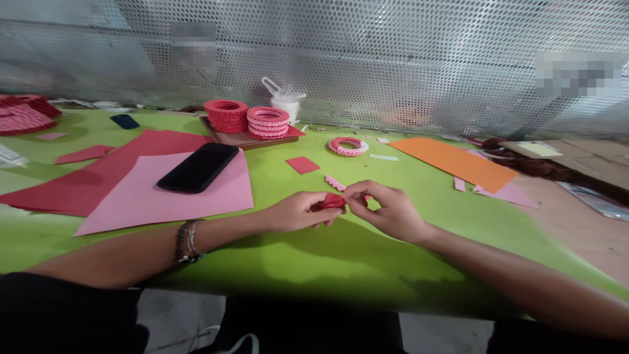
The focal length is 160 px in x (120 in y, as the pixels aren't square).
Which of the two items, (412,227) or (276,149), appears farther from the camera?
(276,149)

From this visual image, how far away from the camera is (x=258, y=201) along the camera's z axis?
27.1 cm

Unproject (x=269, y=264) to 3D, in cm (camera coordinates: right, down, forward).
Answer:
(-4.9, 14.3, 19.1)

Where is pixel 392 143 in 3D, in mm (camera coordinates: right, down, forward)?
(283, -147, 529)

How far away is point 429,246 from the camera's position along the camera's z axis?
17.3 cm

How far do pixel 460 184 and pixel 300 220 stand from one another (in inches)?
16.43

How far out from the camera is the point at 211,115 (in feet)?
1.368

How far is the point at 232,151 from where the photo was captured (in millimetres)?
353

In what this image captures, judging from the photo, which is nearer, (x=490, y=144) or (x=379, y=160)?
(x=379, y=160)

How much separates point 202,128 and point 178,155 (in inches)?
7.49

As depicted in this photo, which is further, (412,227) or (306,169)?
(306,169)

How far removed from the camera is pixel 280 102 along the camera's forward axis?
1.639 ft

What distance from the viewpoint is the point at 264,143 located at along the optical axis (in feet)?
1.453

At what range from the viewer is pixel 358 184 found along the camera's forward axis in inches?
6.76

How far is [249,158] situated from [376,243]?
345 millimetres

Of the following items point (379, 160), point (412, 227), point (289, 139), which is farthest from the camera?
point (289, 139)

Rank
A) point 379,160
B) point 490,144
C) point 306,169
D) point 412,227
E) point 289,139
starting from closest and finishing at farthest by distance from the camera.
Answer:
point 412,227 → point 306,169 → point 379,160 → point 289,139 → point 490,144

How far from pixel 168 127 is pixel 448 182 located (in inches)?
30.48

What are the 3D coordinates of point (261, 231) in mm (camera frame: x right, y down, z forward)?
(-56, 85, 179)

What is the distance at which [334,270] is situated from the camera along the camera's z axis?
7.46 inches

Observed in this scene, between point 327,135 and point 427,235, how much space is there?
0.483 m

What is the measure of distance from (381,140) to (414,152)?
119 mm

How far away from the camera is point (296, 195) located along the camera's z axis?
0.201 meters
